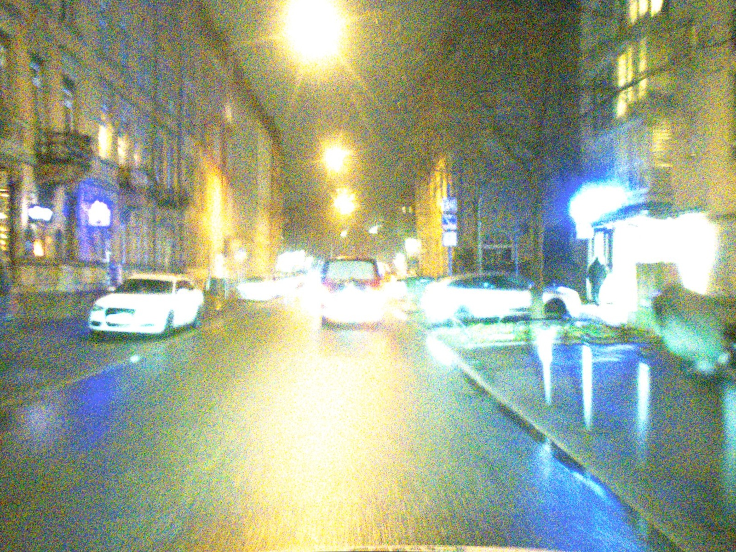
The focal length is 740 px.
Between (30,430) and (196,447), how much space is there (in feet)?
6.57

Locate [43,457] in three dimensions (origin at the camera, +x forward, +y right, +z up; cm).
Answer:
(627, -274, -146)

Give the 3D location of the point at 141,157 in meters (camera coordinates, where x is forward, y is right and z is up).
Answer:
(32.68, -9.96, 4.98)

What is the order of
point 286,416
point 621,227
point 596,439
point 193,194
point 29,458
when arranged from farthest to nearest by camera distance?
point 193,194
point 621,227
point 286,416
point 596,439
point 29,458

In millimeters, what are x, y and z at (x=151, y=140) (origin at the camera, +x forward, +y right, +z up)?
(33906, -9884, 5910)

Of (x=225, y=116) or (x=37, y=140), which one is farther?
(x=225, y=116)

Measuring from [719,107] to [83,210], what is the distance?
65.3ft

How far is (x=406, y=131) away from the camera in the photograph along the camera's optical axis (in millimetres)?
18138

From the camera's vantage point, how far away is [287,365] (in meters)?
12.9

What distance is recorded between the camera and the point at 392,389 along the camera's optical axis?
400 inches

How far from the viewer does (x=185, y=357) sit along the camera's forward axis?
46.6 feet

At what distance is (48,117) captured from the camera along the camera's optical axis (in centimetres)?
2250

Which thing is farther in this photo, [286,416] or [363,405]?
[363,405]

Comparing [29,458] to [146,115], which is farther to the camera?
[146,115]

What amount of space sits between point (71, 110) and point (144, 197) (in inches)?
202

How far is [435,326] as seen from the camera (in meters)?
21.7

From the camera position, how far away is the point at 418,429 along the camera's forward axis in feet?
25.0

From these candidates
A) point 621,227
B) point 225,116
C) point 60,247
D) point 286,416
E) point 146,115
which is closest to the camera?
point 286,416

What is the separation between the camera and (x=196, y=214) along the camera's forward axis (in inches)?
1682

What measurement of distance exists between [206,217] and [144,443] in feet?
133

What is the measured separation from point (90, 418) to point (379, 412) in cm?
318

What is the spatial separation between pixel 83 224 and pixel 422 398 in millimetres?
18917

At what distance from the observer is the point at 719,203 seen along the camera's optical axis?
20.3 m
